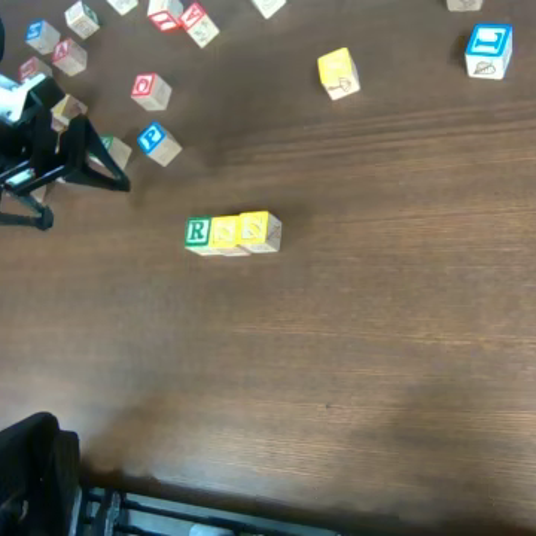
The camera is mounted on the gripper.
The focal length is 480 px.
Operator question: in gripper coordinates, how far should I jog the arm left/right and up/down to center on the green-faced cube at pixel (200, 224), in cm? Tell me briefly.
Move 10.1 cm left and 9.0 cm down.

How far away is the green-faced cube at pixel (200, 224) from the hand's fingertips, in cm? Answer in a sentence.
Measured at the fingertips, my distance to the green-faced cube at pixel (200, 224) is 40.5 cm.

